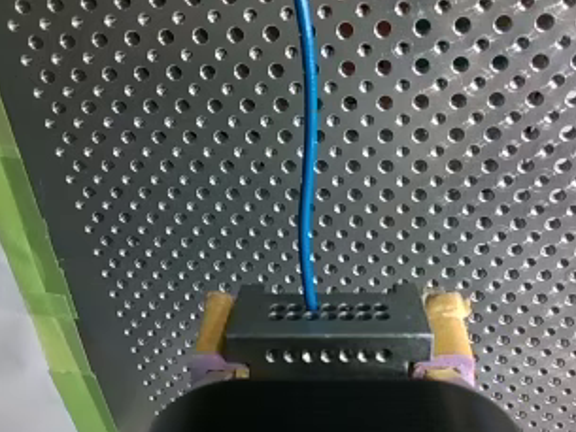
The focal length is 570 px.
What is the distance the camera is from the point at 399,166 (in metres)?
0.339

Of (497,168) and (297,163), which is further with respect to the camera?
(297,163)

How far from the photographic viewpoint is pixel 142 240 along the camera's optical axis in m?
0.410

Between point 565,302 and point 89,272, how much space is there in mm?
341

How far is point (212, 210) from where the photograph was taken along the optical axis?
1.259 feet

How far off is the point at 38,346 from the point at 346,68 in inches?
14.24

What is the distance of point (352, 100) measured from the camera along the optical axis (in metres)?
0.330

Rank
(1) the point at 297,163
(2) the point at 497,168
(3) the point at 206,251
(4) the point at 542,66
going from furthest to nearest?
(3) the point at 206,251 → (1) the point at 297,163 → (2) the point at 497,168 → (4) the point at 542,66

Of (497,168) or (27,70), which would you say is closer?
(497,168)

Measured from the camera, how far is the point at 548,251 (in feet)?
1.156

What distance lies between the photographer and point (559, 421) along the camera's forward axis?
0.432 meters

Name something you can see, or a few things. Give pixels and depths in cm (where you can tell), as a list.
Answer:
- blue cable (308, 178)
- perforated table (537, 178): 32.6 cm
- black connector (327, 340)

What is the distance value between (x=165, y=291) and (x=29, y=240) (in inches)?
4.10

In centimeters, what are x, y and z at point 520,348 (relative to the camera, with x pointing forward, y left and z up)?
(39.8, -16.7, -9.5)

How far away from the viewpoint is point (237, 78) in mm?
329

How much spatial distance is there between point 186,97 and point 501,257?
22.1cm

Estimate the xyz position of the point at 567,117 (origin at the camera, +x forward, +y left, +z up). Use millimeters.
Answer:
(303, -152, 54)

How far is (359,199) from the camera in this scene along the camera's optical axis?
358mm
